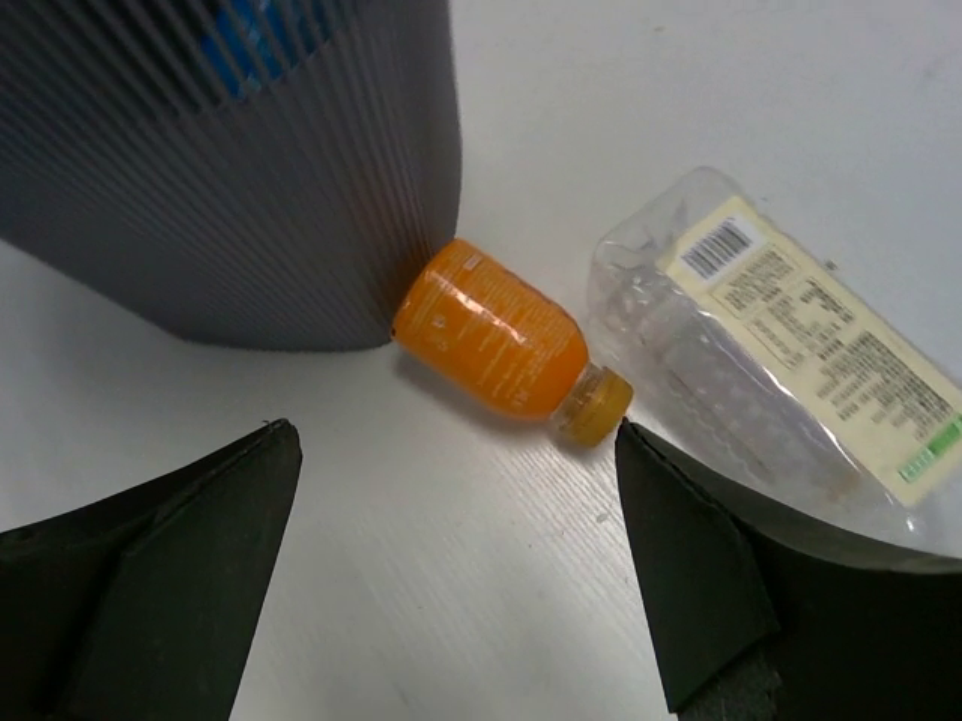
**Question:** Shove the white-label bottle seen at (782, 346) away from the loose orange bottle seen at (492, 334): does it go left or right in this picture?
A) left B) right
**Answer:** B

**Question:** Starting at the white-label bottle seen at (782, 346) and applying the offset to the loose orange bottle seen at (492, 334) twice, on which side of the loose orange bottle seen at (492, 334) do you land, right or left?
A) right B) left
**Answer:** B

